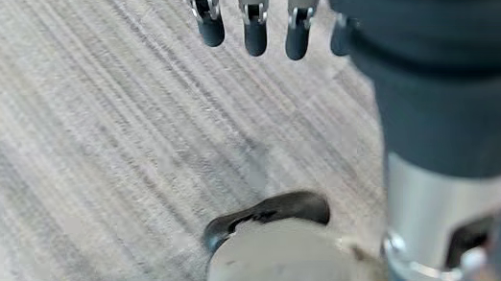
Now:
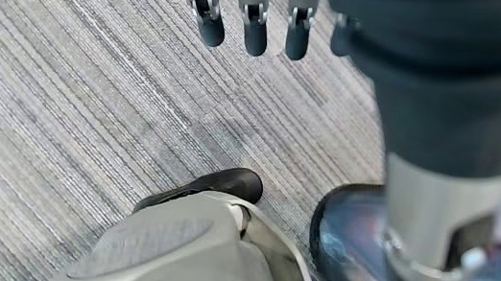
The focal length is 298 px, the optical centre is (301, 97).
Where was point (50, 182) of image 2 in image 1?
[129, 202]
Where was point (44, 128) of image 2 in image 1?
[124, 152]
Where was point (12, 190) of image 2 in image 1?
[97, 210]
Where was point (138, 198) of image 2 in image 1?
[209, 218]
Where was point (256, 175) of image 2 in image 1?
[322, 198]
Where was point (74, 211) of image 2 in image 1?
[151, 231]
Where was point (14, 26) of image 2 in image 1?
[98, 60]
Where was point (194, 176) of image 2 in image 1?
[259, 199]
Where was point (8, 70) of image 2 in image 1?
[93, 100]
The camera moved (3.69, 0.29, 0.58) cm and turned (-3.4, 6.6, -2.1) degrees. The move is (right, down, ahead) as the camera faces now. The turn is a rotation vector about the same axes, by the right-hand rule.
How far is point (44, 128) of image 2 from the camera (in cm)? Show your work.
Same point in image 1: (124, 152)
Lens distortion: small
Without the rotation = (124, 152) rotated by (3.4, -6.6, 2.1) degrees = (74, 130)
Parallax in x = 74 - 44 = 30 px
Pixels from centre = 74 - 301 = -227 px
Depth = (focal length * move right - pixels from centre * move ahead) / parallax = (298 * 3.69 - (-227) * 0.58) / 30 = (1099.62 - (-131.66)) / 30 = 1231.28 / 30 = 41.0 cm
